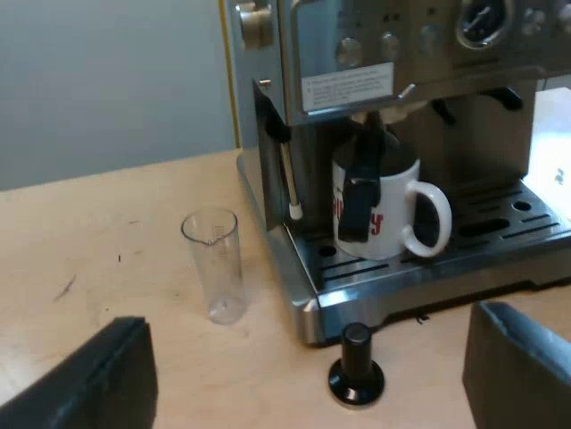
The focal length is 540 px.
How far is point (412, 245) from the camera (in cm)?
50.8
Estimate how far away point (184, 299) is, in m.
0.569
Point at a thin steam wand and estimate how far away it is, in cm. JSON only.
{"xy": [289, 174], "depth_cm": 51.9}
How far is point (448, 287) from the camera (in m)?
0.513
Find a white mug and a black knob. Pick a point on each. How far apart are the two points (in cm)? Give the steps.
White mug: at (400, 201), depth ≈ 48.3 cm
Black knob: at (355, 362), depth ≈ 44.1 cm
Offset in the image plane ≈ 14.0 cm
Depth offset = 48.3 − 44.1 = 4.2 cm
Distance = √(offset in the image plane² + depth offset²) = √(14.0² + 4.2²) = 14.6 cm
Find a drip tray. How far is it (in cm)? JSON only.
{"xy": [500, 228], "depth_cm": 55.5}
